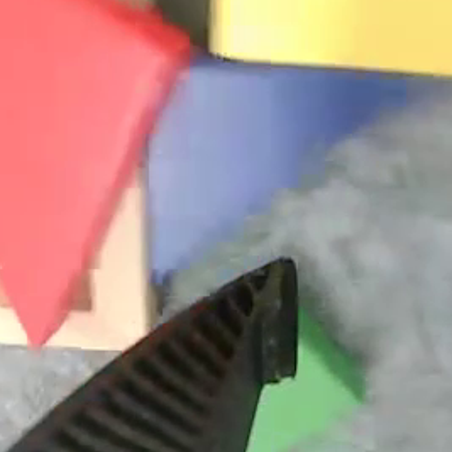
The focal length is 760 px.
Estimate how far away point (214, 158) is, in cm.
14.4
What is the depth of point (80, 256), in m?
0.142
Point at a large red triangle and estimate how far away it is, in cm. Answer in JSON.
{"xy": [38, 80], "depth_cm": 12.7}
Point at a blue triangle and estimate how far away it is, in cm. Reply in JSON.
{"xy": [241, 134], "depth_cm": 14.2}
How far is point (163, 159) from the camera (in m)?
0.144
